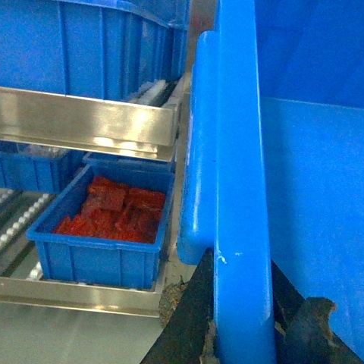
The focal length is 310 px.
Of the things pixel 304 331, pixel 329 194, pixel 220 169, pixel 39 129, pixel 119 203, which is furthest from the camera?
pixel 119 203

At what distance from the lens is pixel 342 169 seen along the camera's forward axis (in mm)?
278

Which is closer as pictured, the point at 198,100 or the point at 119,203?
the point at 198,100

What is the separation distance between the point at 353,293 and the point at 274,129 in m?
0.16

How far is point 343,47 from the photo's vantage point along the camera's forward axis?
0.24 meters

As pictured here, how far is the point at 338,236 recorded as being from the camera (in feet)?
0.82

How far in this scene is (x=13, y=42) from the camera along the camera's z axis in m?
0.50

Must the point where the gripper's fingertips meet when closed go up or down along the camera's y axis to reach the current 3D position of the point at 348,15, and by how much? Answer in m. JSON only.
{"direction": "up", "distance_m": 0.149}

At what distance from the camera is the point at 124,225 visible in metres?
1.05

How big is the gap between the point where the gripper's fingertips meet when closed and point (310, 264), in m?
0.17

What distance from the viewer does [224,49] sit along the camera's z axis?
0.11 m

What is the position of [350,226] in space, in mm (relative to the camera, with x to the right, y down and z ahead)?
(147, 39, 254)

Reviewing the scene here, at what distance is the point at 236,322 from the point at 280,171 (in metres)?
0.22

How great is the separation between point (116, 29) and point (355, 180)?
404 mm

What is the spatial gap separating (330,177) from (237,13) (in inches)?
7.90

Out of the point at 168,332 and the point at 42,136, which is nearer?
the point at 168,332

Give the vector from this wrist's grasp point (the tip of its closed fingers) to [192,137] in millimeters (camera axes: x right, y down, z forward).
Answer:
(-14, -39, 2)

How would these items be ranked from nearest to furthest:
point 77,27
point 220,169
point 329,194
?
1. point 220,169
2. point 329,194
3. point 77,27

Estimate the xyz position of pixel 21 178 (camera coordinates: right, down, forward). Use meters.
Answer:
(-0.630, -0.016, 1.262)

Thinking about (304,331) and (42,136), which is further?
(42,136)

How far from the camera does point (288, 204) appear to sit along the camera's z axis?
25.8 centimetres

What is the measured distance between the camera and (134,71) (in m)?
0.55

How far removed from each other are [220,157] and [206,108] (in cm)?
2.1

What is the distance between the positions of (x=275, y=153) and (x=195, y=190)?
0.21m

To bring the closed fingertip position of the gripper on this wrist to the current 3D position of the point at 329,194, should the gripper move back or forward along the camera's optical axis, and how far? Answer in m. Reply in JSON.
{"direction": "forward", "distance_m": 0.168}

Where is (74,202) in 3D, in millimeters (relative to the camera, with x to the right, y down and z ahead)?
(-330, 63, 975)

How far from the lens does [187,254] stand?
0.09 metres
